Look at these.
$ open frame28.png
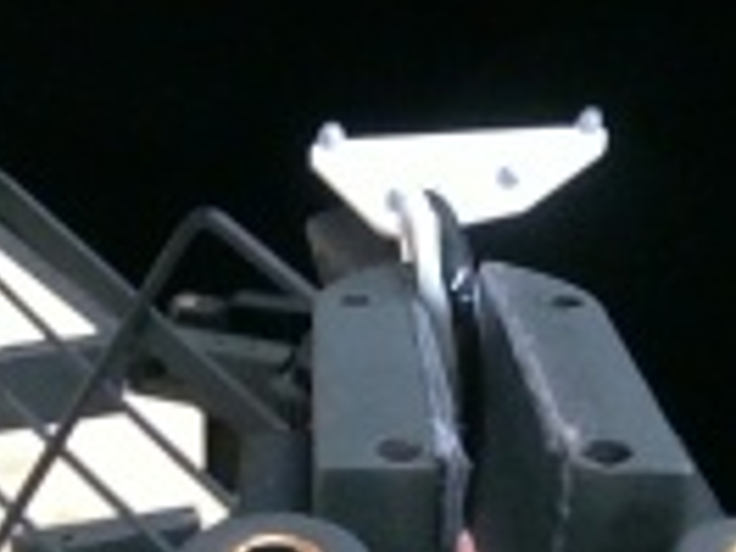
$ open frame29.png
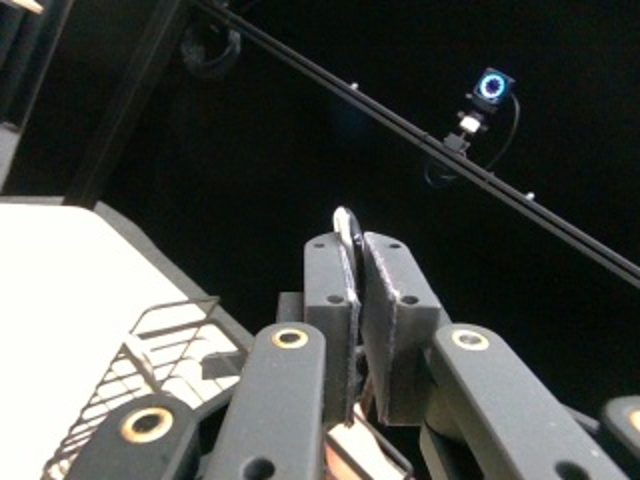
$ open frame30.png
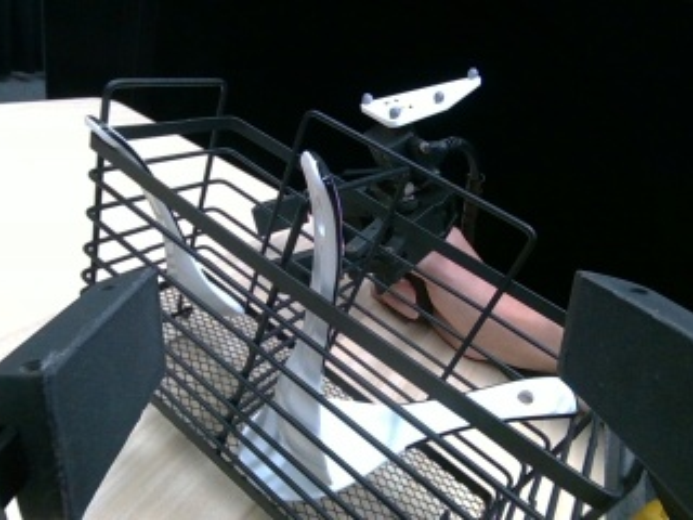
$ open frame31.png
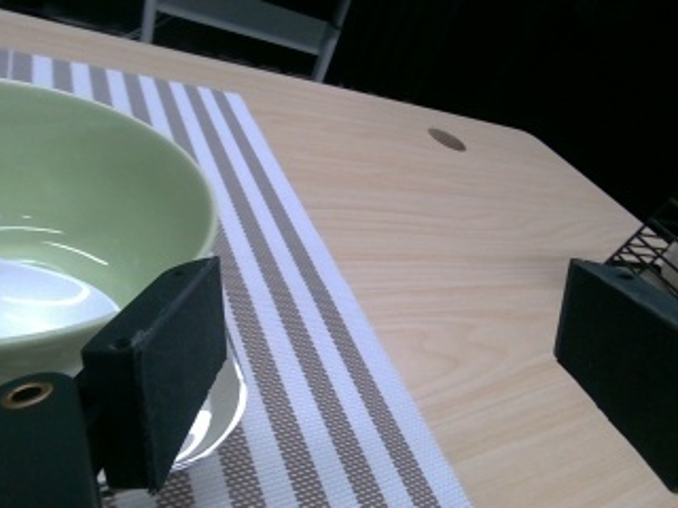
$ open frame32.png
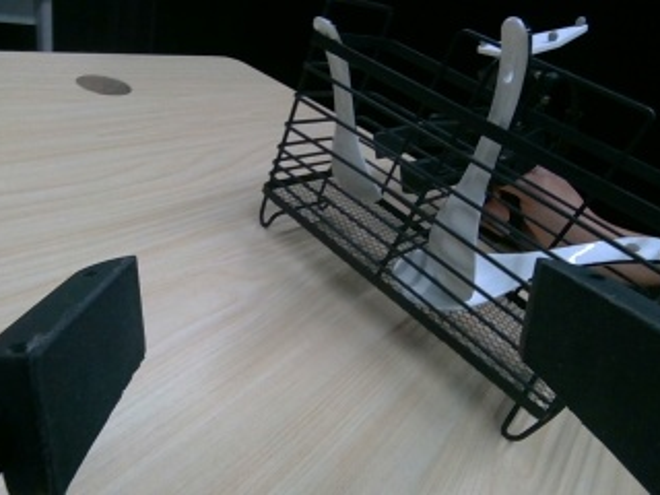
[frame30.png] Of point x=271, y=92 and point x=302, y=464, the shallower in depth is point x=302, y=464.
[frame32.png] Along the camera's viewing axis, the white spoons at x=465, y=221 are 0.213 metres out.
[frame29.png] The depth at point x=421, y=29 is 1.182 metres.
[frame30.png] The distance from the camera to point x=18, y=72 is 2.044 metres.
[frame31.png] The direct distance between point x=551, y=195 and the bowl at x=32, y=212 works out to 0.498 metres.
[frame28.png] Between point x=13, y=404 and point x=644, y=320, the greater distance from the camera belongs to point x=644, y=320.
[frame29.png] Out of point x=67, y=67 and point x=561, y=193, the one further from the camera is point x=67, y=67.
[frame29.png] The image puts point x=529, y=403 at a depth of 0.056 metres.
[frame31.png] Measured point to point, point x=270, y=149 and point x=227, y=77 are 0.125 metres apart.
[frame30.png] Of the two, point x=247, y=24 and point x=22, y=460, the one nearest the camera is point x=22, y=460.
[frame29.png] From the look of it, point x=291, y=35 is 1.335 metres from the camera.
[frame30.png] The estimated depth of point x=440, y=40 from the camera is 1.092 metres.
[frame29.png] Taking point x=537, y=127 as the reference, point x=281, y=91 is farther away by 0.264 metres.
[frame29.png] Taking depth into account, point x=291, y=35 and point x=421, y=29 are 0.399 metres apart.
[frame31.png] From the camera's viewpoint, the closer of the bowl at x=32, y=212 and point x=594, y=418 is the bowl at x=32, y=212.
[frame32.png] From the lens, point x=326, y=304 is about 0.265 metres away.
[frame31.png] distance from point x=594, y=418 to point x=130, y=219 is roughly 0.264 metres
